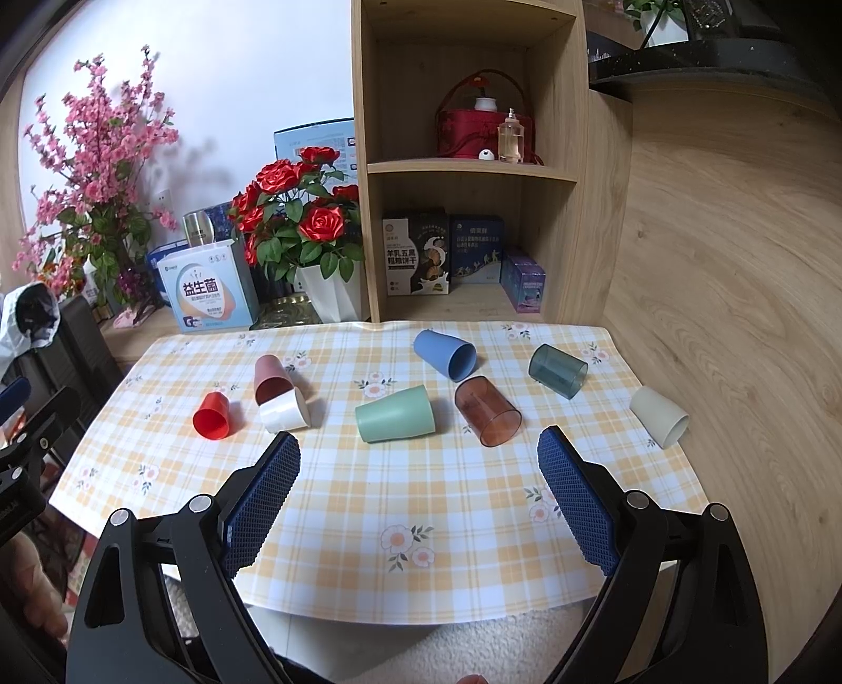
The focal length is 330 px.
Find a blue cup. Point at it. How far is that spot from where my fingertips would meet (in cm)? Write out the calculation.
Where the fingertips would meet: at (417, 440), depth ≈ 12.9 cm
Blue cup: at (448, 354), depth ≈ 53.9 cm
Ahead = object depth − fingertip depth = 53.9 − 12.9 = 41.0 cm
Right of the fingertips ≈ 5.4 cm
Down from the fingertips ≈ -3.0 cm
Total distance = √(ahead² + right² + down²) = √(41.0² + 5.4² + (-3.0)²) = 41.5 cm
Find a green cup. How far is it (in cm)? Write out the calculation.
Pixel: (401, 414)
Opposite edges: (358, 427), (431, 407)
Span in pixels = √((431 − 358)² + (427 − 407)²) = 76 px
True span ≈ 10.4 cm
Depth = focal length × true span / span in pixels = 330 × 10.4 / 76 = 45.2 cm
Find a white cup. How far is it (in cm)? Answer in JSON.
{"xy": [282, 414], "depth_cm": 45.1}
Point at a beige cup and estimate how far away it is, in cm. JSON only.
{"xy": [664, 419], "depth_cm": 39.4}
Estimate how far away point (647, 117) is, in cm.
37.7
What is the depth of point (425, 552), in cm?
32.8
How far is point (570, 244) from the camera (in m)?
0.609
